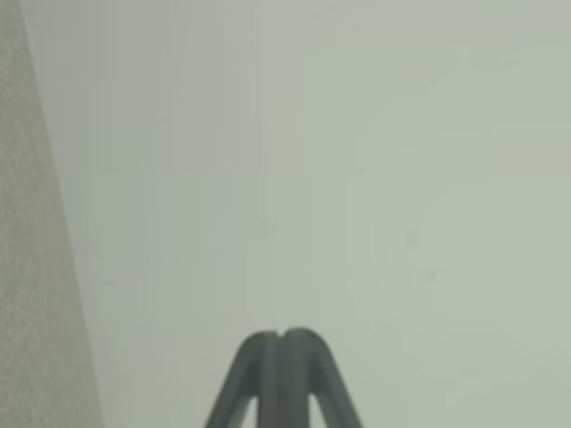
**distance from camera to point x=16, y=79, in cm? Digits only.**
34.3

**From where the camera stands, is point x=52, y=238 or point x=481, y=32 closer?**
point x=52, y=238

**need distance point x=52, y=238 to point x=4, y=171
Report lengths in cm. Digits only.**
6.2

**In this picture, how far from the camera is point x=538, y=80, in cm? Digits only.**
53.8

**Find the distance between point x=4, y=171 and the camera. Report lengths in cm. Digits only.**
32.0

**Depth to point x=39, y=358, please. Report lengths in cm. Digits only.**
35.0

**Say how far point x=39, y=358 is from point x=16, y=79. Report lengths in cm. Digits only.**
13.7

